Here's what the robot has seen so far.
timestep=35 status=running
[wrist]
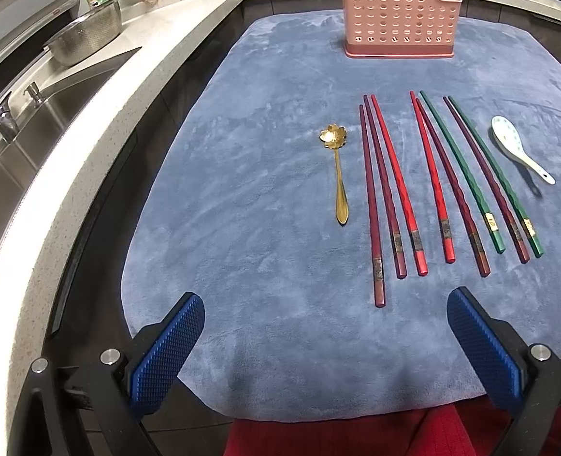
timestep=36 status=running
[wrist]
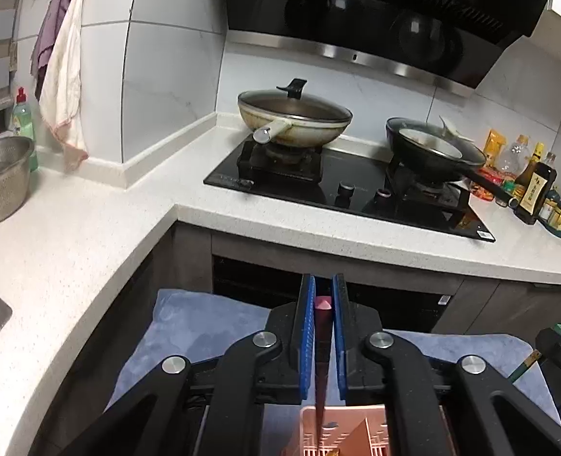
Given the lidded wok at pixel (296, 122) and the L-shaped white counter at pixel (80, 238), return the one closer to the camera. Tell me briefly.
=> It's the L-shaped white counter.
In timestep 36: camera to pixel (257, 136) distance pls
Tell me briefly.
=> It's roughly 48.7 centimeters from the lens.
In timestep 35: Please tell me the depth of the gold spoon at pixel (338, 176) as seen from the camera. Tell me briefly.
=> Around 28.5 centimeters.
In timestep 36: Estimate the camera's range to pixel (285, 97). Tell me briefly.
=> Somewhere near 73.9 centimeters.
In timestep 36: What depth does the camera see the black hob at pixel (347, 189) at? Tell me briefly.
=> Its depth is about 67.9 centimeters.
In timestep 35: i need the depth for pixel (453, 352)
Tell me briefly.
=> Pixel (453, 352) sits about 18.2 centimeters away.
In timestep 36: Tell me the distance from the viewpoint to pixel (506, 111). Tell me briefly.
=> Somewhere near 85.9 centimeters.
